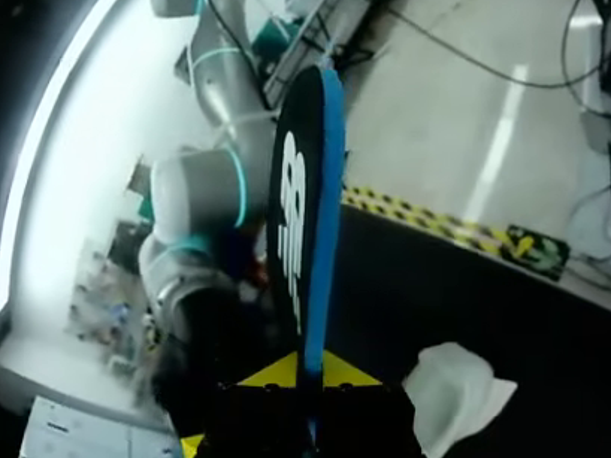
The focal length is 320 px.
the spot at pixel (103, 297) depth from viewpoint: 107.4 inches
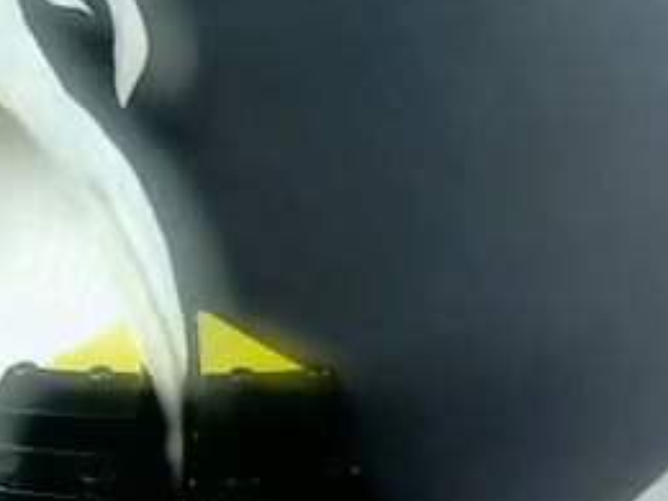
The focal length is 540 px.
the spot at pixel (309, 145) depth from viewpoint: 9.4 inches
